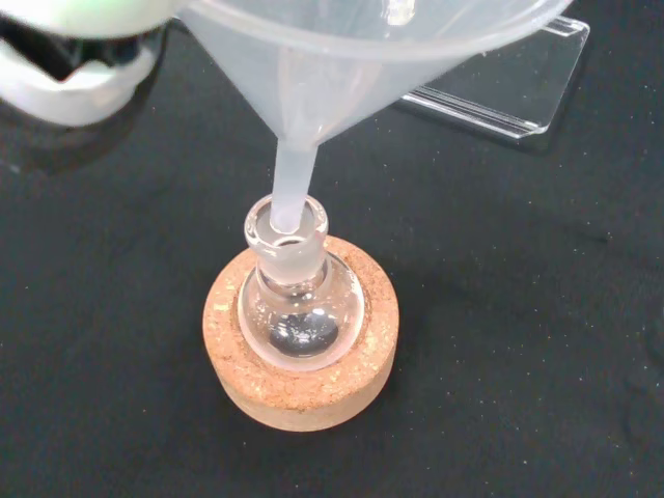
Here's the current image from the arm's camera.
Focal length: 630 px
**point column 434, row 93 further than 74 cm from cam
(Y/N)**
N

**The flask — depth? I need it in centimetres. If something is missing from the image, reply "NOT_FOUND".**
23.0

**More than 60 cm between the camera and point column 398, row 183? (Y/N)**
N

